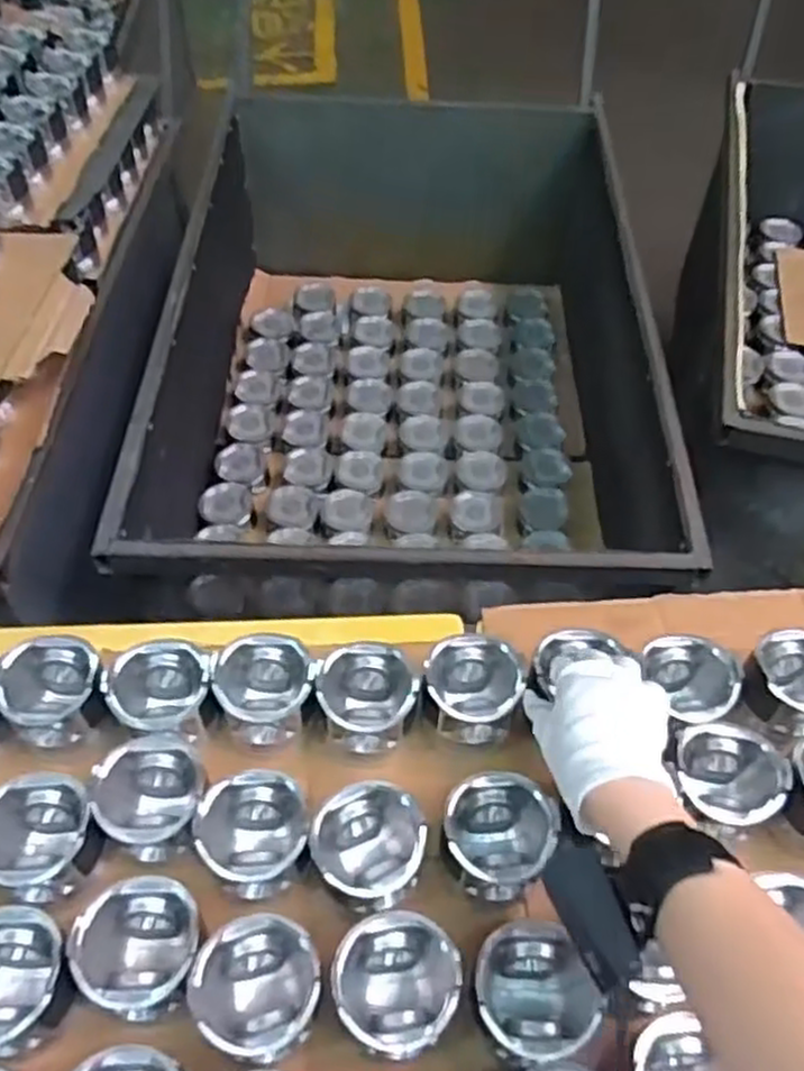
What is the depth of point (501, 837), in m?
0.61
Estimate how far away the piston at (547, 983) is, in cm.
57.3
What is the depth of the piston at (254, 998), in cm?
57.3
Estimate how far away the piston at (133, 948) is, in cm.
58.1
